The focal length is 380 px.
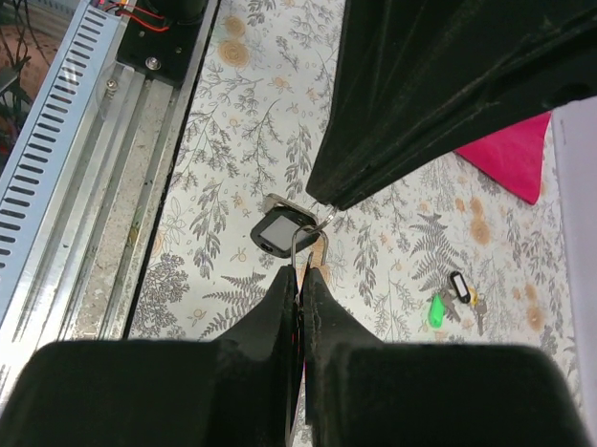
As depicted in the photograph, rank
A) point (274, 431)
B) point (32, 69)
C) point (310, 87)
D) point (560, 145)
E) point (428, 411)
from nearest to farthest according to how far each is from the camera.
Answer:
point (428, 411) → point (274, 431) → point (32, 69) → point (310, 87) → point (560, 145)

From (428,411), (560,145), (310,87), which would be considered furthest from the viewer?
(560,145)

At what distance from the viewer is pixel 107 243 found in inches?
13.65

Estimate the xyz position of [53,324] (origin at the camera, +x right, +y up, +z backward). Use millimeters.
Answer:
(-206, -85, -312)

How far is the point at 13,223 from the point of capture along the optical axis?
317 millimetres

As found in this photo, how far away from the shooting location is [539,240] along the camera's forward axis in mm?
657

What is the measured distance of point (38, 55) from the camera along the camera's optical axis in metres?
0.367

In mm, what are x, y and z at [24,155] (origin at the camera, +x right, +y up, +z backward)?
(-245, 61, -334)

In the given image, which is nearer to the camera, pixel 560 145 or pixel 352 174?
pixel 352 174

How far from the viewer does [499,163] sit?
623 millimetres

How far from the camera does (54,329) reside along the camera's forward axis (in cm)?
31.1

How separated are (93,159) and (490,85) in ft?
1.190

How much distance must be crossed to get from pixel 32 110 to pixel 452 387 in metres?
0.424

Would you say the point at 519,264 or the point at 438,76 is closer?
the point at 438,76

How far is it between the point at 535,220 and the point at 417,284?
32.5 cm

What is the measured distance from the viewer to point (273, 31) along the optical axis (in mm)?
500

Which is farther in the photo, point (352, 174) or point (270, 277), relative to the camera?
point (270, 277)

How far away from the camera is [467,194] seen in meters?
0.597

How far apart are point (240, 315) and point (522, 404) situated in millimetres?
372

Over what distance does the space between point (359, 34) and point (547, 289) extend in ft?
2.214

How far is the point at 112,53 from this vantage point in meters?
0.393

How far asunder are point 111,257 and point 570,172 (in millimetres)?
844

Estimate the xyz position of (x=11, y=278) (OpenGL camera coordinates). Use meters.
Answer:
(-0.237, -0.045, -0.307)
